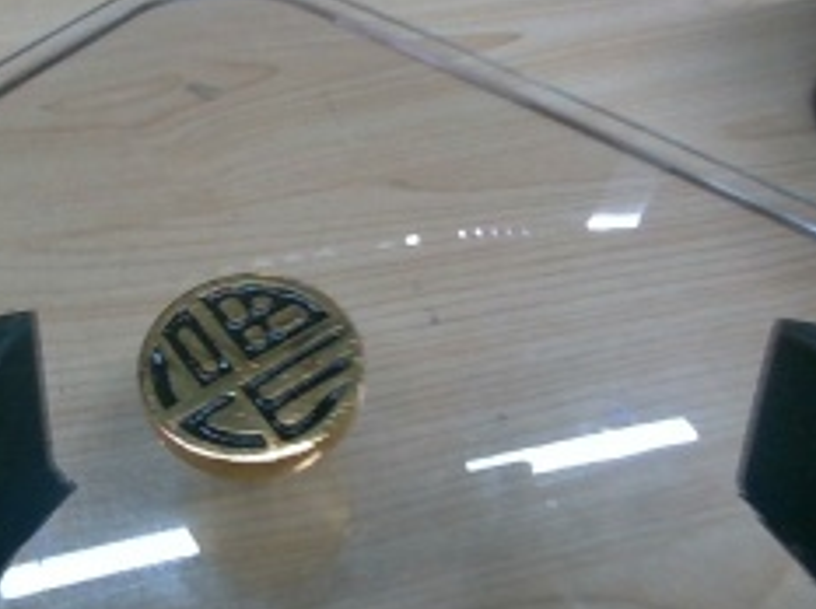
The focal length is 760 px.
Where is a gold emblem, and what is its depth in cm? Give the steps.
Pixel: (250, 351)
Opposite edges: (141, 376), (358, 376)
Size in the image = 358 − 141 = 217 px
Real size ≈ 3.1 cm
Distance from the camera = focal length × real size / size in the image = 760 × 3.1 / 217 = 10.9 cm
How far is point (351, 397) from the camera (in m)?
0.108
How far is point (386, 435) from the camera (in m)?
0.142
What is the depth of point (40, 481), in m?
0.086
